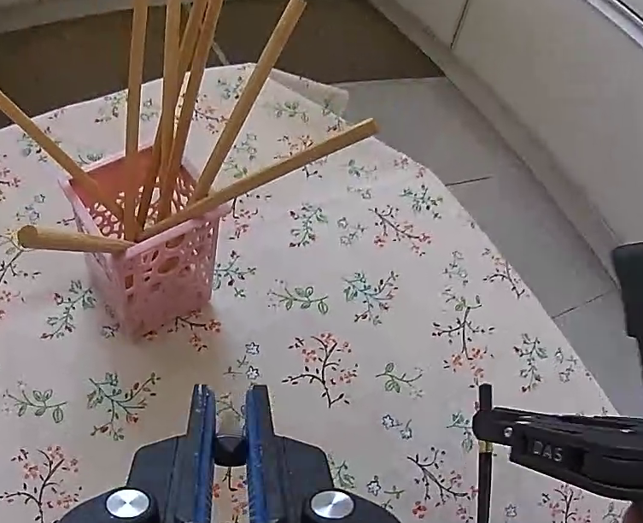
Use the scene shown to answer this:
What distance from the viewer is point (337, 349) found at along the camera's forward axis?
0.369 metres

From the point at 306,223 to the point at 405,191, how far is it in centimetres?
10.9

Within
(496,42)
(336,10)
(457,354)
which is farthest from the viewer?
(336,10)

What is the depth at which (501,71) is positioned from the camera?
3.138 ft

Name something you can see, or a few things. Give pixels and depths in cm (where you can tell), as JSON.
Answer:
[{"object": "black chopstick", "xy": [229, 449]}, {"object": "pink lattice basket", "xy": [166, 245], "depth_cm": 28.6}]

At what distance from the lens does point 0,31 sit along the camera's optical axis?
928 mm

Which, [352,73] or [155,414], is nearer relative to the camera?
[155,414]

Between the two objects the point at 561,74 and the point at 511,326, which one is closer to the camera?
the point at 511,326

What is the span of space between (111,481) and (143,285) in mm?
122

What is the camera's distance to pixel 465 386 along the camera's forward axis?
37.4 cm

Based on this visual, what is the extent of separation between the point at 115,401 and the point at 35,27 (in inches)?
40.80

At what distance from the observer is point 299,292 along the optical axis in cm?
39.1

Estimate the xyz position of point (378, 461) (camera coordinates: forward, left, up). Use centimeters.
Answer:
(32.6, -4.0, -12.9)

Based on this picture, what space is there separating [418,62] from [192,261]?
1.018 m

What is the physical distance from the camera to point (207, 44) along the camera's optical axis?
29.0cm

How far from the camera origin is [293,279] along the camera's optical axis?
39.8cm

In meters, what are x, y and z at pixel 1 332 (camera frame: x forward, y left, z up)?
(0.315, 0.220, -0.049)

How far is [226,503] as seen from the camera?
288mm
